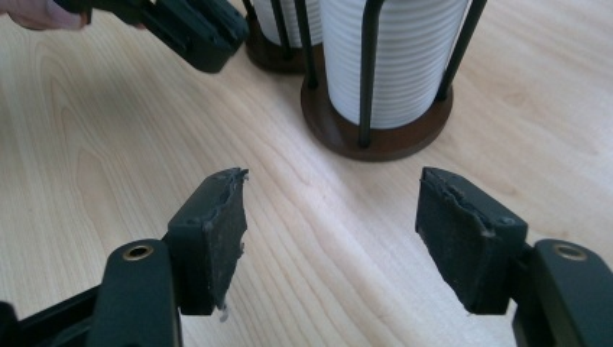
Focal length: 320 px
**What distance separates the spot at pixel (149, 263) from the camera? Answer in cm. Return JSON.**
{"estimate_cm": 6.2}

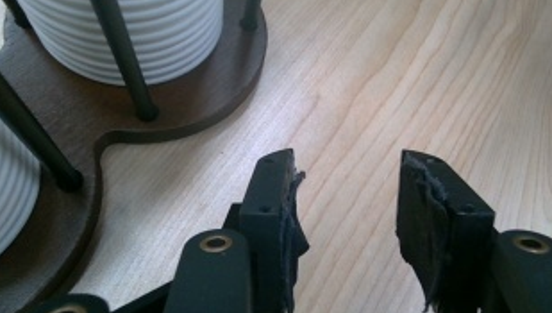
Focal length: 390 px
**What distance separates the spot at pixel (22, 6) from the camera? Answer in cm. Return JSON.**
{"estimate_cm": 14.6}

